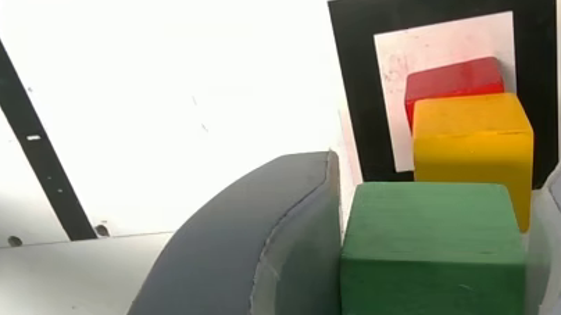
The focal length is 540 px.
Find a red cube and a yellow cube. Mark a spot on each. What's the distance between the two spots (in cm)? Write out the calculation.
Red cube: at (451, 85), depth ≈ 22.5 cm
Yellow cube: at (472, 147), depth ≈ 18.5 cm
Offset across the image ≈ 3.0 cm
Depth offset = 22.5 − 18.5 = 4.0 cm
Straight-line distance = √(offset across the image² + depth offset²) = √(3.0² + 4.0²) = 5.0 cm
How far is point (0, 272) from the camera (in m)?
0.357
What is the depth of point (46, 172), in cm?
31.2
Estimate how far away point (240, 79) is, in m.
0.267
